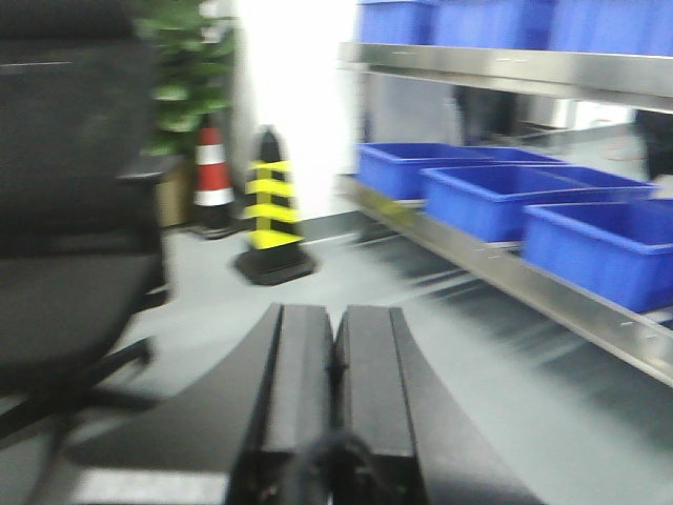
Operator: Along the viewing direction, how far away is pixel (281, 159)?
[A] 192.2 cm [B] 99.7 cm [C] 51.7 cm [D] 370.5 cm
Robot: A
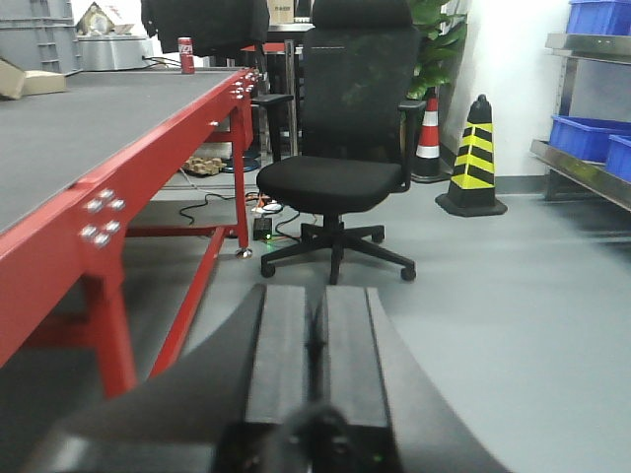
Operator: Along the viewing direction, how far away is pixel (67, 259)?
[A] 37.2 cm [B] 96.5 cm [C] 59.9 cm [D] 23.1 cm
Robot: C
